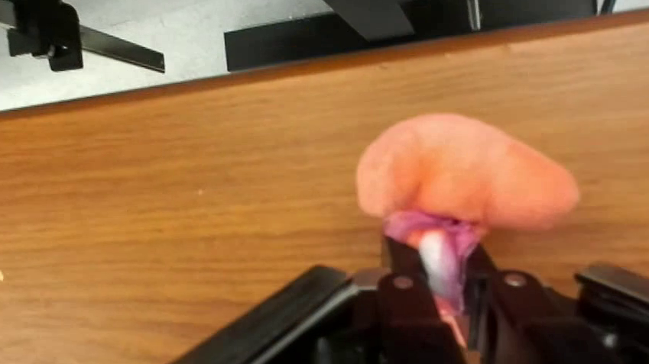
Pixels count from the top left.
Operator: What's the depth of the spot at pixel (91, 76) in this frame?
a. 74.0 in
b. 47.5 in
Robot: b
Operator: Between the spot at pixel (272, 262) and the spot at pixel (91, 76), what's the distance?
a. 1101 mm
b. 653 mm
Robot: a
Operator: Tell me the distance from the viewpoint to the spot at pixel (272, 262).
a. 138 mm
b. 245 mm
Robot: b
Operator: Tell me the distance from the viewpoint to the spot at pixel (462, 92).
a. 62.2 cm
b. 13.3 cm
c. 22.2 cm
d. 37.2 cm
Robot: c
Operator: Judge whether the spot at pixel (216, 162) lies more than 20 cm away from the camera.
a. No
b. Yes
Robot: b
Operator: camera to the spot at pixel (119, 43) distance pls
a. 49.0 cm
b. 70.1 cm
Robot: a
